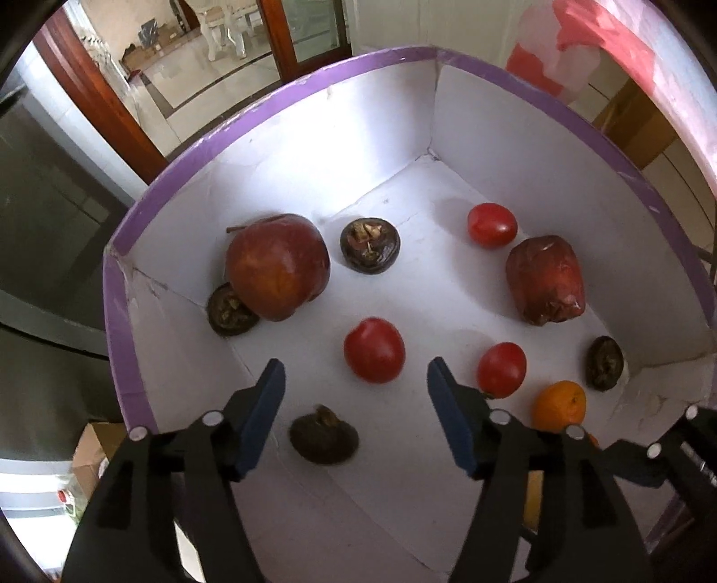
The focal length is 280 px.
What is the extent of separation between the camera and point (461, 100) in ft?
0.497

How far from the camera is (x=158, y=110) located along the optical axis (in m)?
1.216

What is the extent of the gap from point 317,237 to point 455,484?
0.606 ft

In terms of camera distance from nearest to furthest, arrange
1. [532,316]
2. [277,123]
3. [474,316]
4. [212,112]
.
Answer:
[277,123]
[532,316]
[474,316]
[212,112]

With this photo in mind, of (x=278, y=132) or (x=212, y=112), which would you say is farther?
(x=212, y=112)

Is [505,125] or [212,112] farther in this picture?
[212,112]

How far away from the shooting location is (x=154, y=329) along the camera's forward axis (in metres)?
0.107

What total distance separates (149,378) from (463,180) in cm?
25.6

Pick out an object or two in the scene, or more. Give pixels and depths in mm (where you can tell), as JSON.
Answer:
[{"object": "wrinkled dark-red fruit", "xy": [547, 280], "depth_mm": 138}, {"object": "large red apple", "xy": [278, 267], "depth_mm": 139}, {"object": "dark brown water chestnut", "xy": [324, 438]}, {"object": "red tomato", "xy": [374, 350], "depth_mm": 154}, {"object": "white box", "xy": [529, 130], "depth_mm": 129}, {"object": "small tomato", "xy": [492, 224], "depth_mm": 173}]

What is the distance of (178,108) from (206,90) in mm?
214

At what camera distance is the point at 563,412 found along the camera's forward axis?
0.421ft

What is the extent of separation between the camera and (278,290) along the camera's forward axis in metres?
0.143

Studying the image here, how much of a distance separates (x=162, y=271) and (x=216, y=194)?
0.178ft

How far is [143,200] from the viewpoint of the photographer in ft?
0.315

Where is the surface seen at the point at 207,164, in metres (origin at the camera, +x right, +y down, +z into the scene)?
(-0.077, -0.067, 0.115)

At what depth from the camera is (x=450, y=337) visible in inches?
6.92

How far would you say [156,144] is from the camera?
3.417 feet

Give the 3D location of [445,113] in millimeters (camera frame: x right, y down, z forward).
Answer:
(68, -142, 173)
